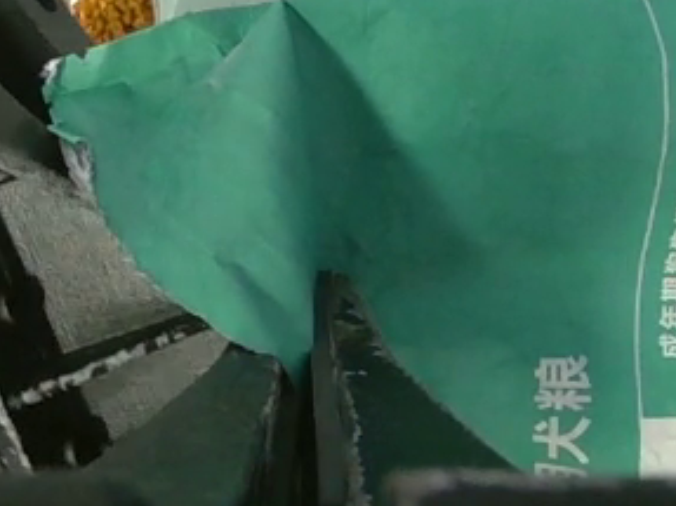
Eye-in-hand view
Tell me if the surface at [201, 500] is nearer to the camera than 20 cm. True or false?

true

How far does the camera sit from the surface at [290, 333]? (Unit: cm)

~11.8 cm

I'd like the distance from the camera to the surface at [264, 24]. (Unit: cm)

~13.5 cm

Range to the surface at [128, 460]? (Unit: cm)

~8.2 cm

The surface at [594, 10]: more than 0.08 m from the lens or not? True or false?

true

